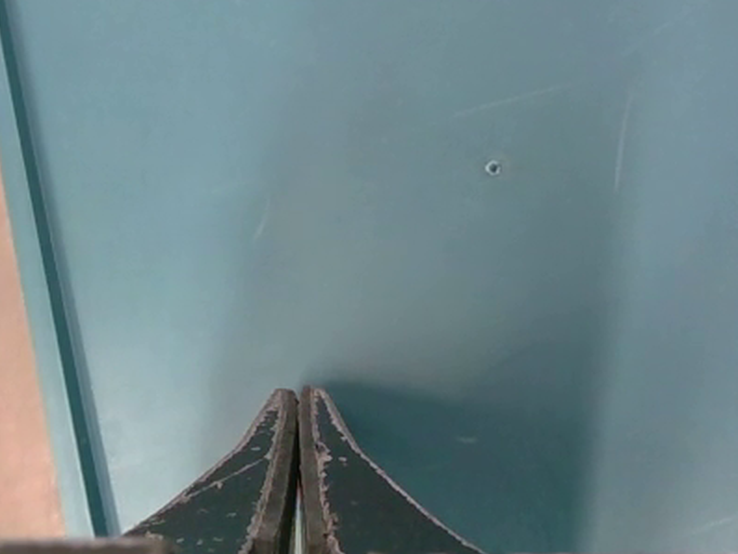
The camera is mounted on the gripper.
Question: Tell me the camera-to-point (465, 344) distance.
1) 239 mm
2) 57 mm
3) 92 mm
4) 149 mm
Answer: 4)

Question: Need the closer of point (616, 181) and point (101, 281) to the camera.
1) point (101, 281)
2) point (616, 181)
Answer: 2)

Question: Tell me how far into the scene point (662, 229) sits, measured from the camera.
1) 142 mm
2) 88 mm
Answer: 1)

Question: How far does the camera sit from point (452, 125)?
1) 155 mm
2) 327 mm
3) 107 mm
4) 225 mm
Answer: 1)

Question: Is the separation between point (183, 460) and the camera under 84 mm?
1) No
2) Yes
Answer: 1)

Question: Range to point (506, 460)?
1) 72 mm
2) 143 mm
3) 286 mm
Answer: 2)

